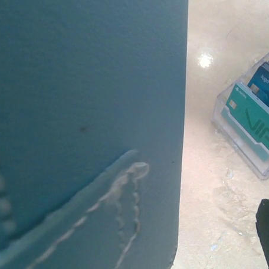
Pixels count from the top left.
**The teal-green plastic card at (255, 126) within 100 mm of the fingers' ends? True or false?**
False.

